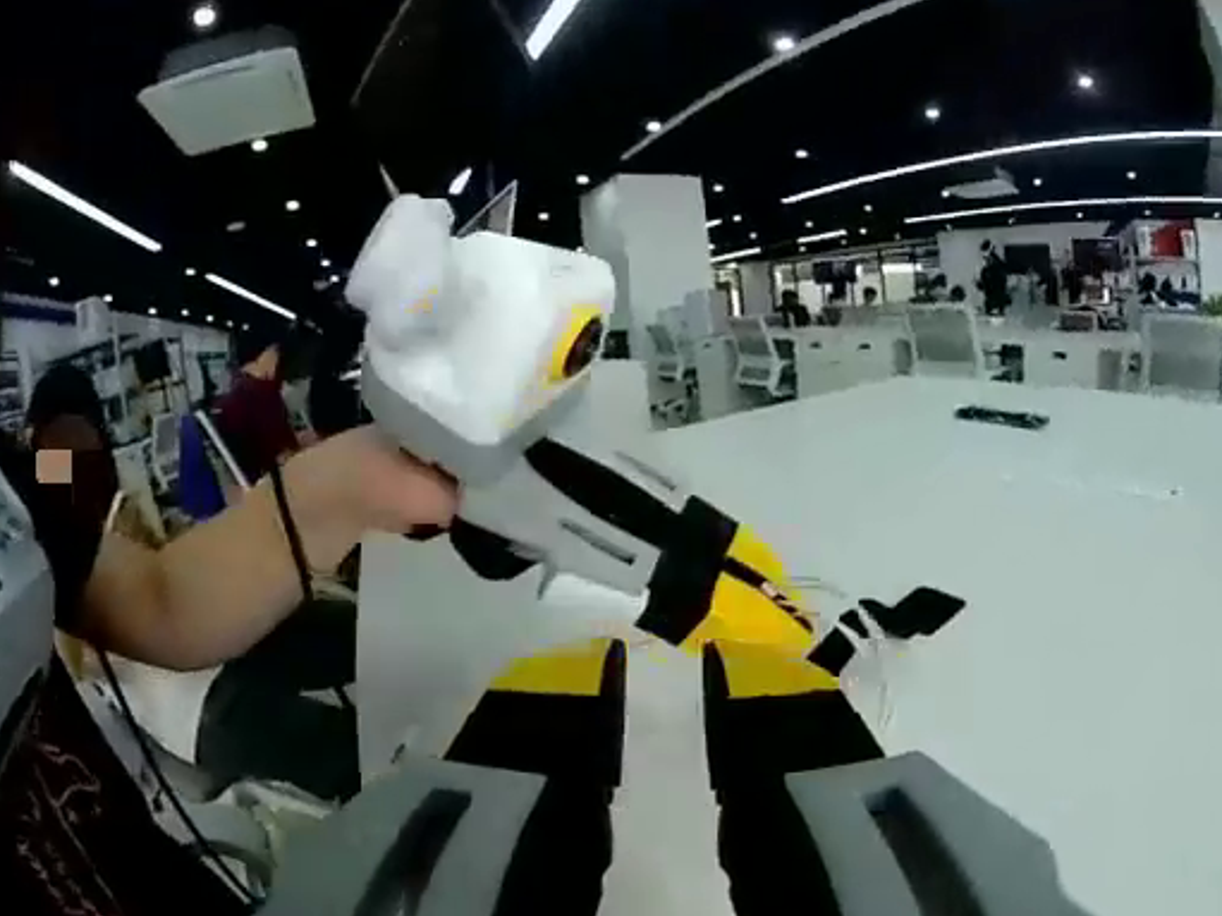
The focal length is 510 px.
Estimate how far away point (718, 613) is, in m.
0.166
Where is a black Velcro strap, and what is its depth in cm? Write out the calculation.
Pixel: (692, 560)
Opposite edges: (658, 562), (715, 581)
Span in the image = sqrt((715 - 658)**2 + (581 - 562)**2) = 60 px
Real span ~ 2.1 cm
Depth = focal length * real span / span in the image = 510 * 2.1 / 60 = 17.9 cm
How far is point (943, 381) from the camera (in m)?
1.055
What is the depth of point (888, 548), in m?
0.346
